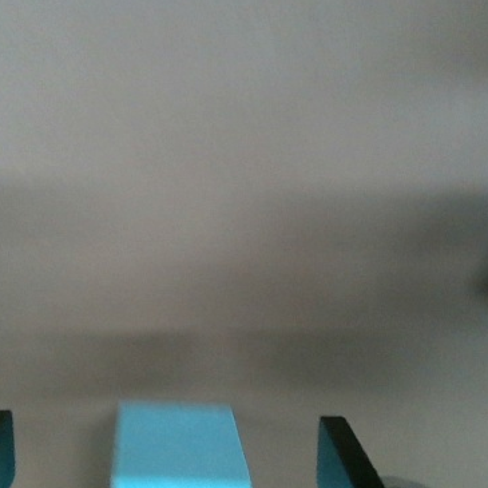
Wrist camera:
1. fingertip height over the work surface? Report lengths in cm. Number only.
10.0
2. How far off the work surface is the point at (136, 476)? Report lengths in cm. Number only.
5.5
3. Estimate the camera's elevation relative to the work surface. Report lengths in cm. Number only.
24.4
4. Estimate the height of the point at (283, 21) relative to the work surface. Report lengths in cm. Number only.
0.0
